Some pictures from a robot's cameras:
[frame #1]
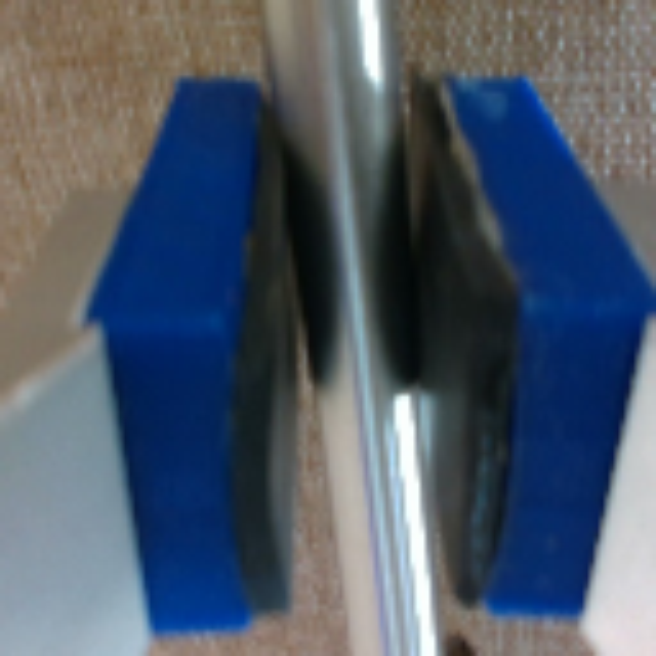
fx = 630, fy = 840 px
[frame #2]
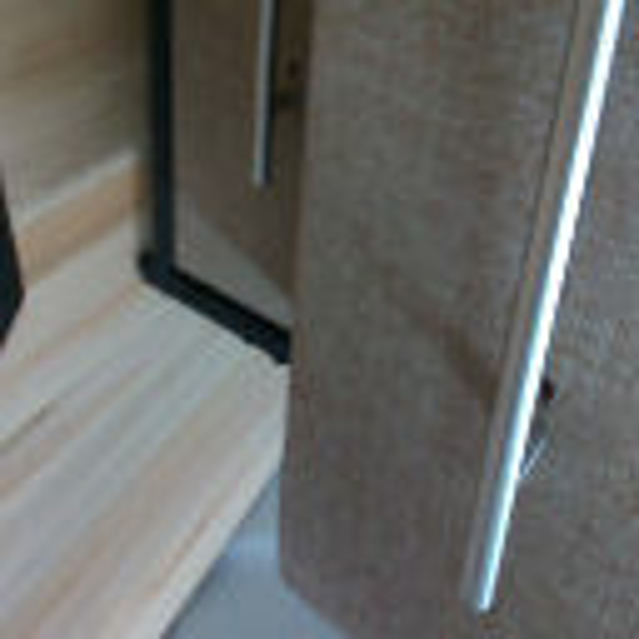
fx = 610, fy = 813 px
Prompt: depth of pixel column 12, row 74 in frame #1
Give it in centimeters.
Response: The distance between the camera and pixel column 12, row 74 in frame #1 comes out to 23.5 cm.

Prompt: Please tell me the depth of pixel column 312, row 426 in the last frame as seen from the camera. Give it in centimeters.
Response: Pixel column 312, row 426 in the last frame sits 27.8 cm from the camera.

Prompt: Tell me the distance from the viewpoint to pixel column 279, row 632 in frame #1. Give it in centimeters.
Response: The depth at pixel column 279, row 632 in frame #1 is 28.8 cm.

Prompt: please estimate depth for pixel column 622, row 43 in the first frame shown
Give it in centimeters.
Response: The distance between the lens and pixel column 622, row 43 in the first frame shown is 20.6 cm.

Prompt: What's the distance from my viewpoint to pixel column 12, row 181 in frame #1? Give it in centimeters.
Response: From the lens, pixel column 12, row 181 in frame #1 is about 24.4 cm away.

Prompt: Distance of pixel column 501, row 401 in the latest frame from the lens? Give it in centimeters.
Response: The z-distance from the camera to pixel column 501, row 401 in the latest frame is 19.1 cm.

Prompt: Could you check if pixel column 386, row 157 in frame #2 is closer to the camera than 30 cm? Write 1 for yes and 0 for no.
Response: 1

